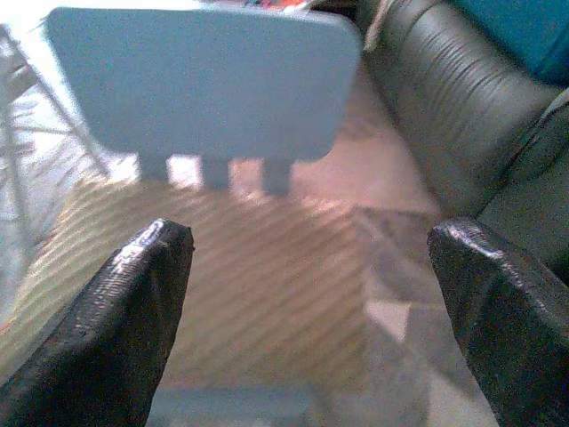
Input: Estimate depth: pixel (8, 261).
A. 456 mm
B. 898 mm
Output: B
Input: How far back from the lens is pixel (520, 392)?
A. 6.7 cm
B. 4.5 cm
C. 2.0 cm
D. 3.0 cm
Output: A
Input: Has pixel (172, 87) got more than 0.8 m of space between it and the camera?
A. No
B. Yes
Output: A
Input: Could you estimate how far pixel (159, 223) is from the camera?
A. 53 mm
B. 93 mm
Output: B
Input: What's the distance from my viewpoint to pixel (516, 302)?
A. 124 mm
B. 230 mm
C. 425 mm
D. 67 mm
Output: D
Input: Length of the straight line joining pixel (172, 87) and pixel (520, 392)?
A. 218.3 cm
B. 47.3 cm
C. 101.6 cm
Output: B
